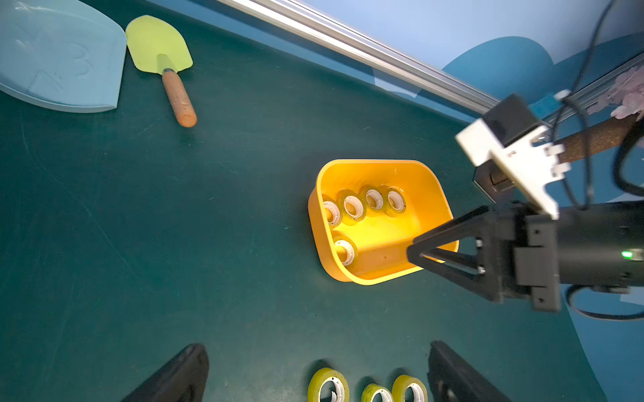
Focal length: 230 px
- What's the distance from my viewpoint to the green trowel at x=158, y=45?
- approx. 12.3 inches
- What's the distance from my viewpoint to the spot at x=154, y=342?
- approx. 8.8 inches
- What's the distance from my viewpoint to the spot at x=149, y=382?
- approx. 2.7 inches
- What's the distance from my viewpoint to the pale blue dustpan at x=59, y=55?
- approx. 10.3 inches
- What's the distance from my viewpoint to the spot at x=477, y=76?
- approx. 20.3 inches
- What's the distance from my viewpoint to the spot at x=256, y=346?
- approx. 10.2 inches
